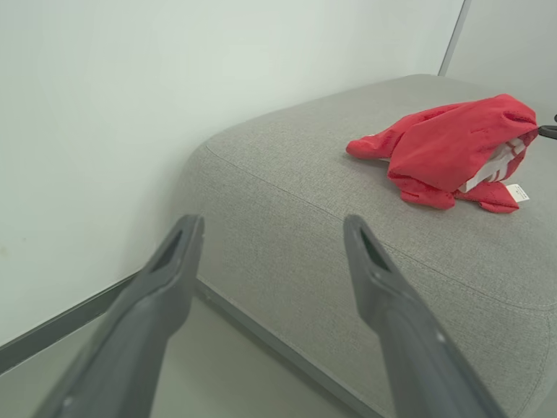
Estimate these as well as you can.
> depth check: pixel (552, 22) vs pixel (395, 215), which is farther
Pixel (552, 22).
